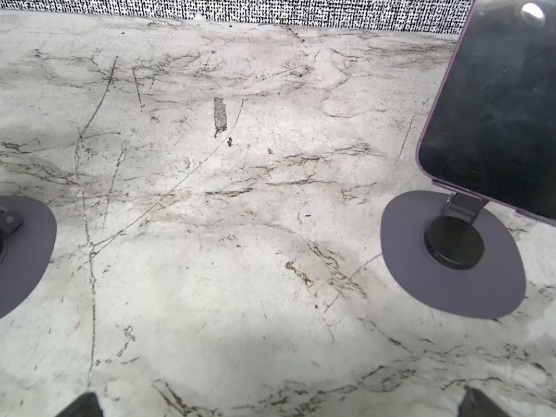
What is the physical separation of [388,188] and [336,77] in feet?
0.414

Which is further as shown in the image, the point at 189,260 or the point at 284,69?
the point at 284,69

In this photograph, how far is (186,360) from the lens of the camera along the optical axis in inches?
6.35

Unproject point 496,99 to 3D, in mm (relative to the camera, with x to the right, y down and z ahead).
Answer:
(89, -42, 144)

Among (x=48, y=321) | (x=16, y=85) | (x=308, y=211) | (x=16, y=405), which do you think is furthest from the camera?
(x=16, y=85)

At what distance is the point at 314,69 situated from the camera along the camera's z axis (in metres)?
0.320

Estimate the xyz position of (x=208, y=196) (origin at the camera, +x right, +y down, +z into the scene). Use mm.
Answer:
(-45, -7, 224)

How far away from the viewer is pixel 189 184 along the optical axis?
0.750 ft

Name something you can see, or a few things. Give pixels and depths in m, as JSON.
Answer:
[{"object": "round grey stand", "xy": [452, 261], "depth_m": 0.198}, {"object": "purple-edged phone", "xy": [547, 93], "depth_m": 0.137}]

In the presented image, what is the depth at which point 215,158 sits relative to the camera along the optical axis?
24.5cm

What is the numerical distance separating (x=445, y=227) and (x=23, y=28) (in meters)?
0.406

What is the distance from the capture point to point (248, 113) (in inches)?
10.88

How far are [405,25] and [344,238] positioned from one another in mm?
317

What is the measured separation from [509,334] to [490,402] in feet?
0.388

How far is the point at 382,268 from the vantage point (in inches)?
7.84

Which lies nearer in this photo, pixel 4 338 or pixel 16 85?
pixel 4 338

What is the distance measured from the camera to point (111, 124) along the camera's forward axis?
0.260m

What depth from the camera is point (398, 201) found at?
0.229 m
